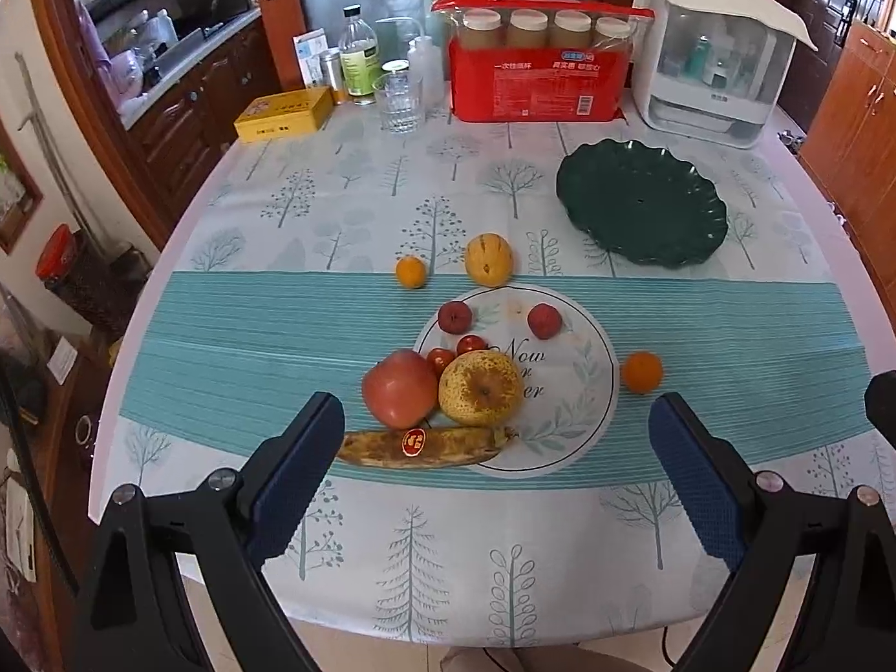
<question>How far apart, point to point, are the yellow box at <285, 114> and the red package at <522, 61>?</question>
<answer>41.7 cm</answer>
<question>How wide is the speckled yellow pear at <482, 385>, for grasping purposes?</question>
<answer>6.7 cm</answer>
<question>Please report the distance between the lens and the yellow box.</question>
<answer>58.7 cm</answer>
